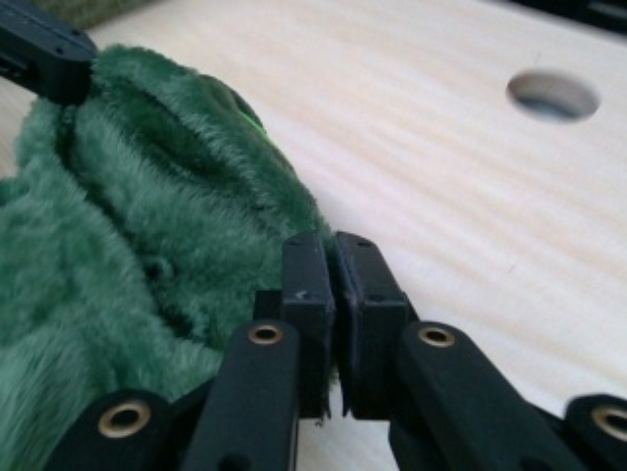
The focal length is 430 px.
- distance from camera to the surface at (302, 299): 7 cm
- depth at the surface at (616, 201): 21 cm
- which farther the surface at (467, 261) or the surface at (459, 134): the surface at (459, 134)
